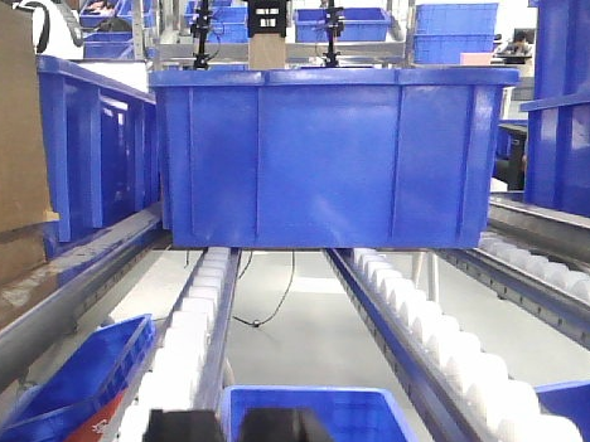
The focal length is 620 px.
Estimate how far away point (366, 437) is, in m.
0.994
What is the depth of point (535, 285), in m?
0.523
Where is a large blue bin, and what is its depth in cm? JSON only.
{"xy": [330, 151], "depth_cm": 61.9}
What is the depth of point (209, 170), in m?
0.638
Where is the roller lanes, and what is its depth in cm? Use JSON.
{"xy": [451, 353], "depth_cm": 35.0}
